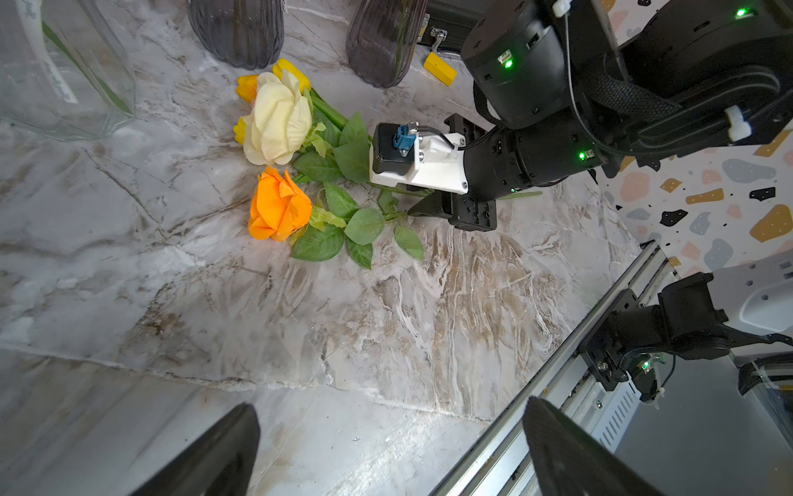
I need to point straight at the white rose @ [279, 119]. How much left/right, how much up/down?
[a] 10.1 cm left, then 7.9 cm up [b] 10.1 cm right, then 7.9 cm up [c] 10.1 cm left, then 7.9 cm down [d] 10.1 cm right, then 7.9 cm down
a
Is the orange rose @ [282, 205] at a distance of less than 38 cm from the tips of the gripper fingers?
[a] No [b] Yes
b
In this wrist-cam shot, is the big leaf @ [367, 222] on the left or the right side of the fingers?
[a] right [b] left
b
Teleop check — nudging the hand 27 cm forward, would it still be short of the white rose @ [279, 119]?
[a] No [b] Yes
a
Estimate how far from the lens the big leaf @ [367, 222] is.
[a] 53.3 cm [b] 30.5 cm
b
